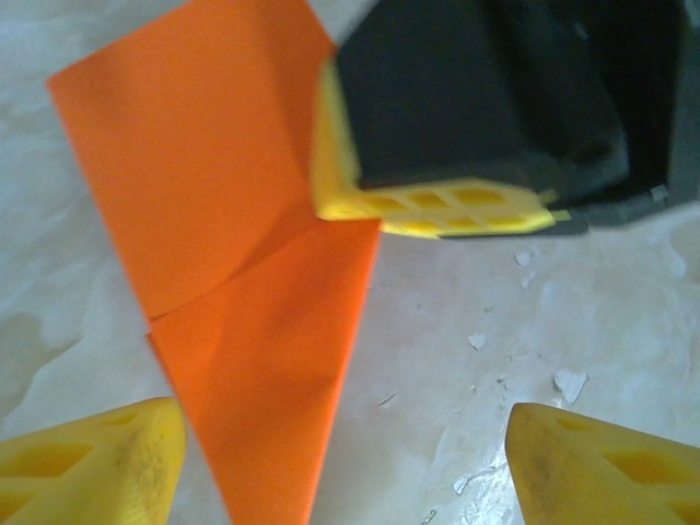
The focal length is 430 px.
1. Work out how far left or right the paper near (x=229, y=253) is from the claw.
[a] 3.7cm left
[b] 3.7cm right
[a]
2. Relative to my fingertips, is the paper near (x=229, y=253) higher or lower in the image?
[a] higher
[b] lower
[a]
